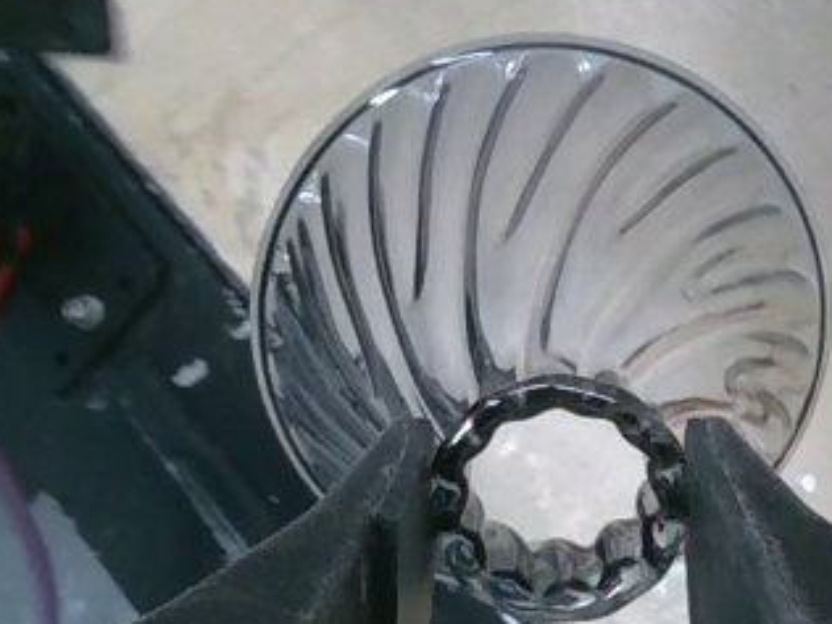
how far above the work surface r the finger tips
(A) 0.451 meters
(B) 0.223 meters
(B) 0.223 meters
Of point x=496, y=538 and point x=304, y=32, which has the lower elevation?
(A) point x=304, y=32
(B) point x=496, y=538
(A) point x=304, y=32
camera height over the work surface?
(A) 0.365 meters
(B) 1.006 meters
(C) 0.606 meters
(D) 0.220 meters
(A) 0.365 meters
